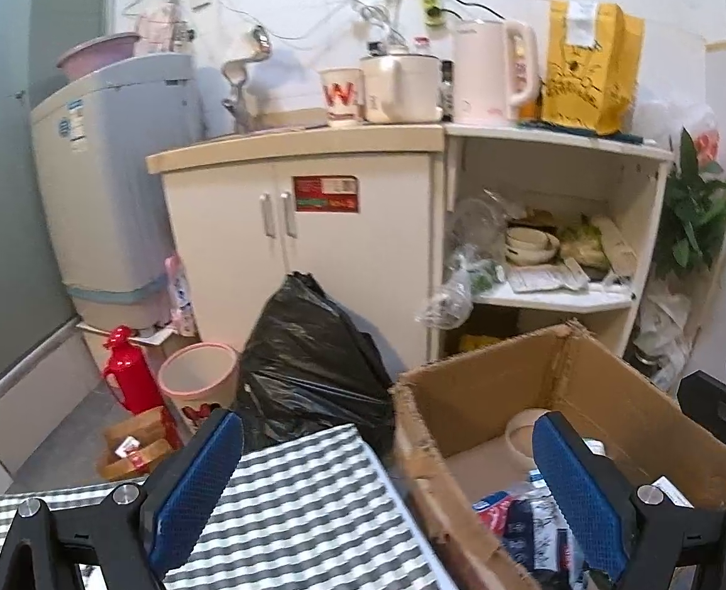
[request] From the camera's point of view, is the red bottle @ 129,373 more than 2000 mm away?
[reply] No.
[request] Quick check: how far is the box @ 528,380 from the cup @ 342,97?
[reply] Best guess: 637 mm.
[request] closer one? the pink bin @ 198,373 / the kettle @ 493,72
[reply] The kettle is closest.
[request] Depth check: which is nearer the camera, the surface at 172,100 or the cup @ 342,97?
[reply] Closer: the cup @ 342,97
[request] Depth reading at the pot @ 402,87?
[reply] I'd say 677 mm.
